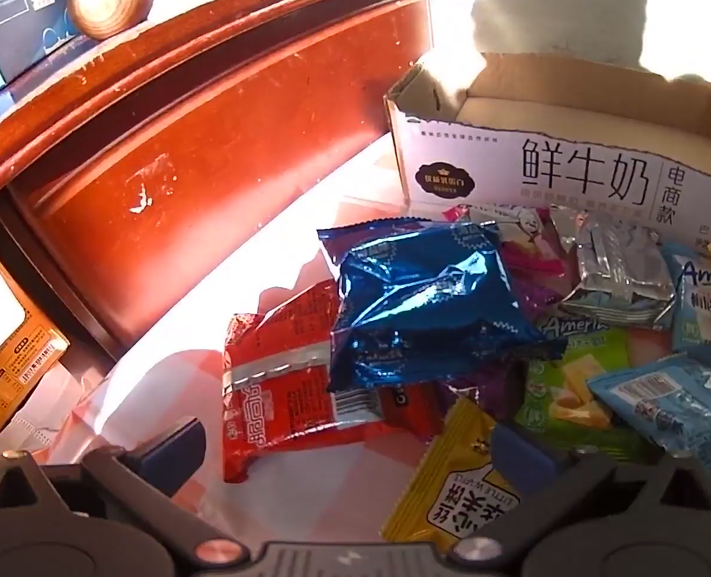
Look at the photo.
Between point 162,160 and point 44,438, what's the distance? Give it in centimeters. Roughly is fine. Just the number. 31
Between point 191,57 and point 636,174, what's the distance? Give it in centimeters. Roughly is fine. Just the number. 28
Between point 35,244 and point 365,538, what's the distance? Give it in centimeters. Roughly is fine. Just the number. 23
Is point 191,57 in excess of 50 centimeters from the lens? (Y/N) N.
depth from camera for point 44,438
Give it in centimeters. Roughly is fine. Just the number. 34
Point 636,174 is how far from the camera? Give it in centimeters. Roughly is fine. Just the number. 22
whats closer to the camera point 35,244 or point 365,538 point 365,538
